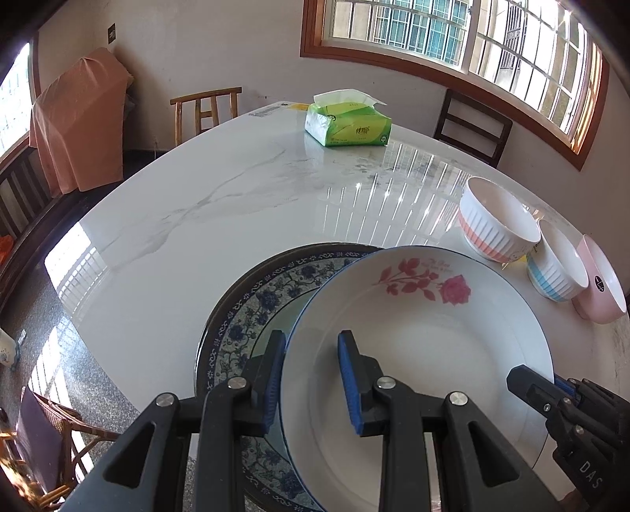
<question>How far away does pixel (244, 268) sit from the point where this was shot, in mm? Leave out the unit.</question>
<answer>207</answer>
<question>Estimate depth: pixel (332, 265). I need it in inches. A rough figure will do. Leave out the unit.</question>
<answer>7</answer>
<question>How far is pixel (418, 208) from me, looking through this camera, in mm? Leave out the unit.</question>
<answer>281</answer>
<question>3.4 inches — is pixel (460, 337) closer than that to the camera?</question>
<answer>no</answer>
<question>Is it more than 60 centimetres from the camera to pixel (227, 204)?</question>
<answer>no</answer>
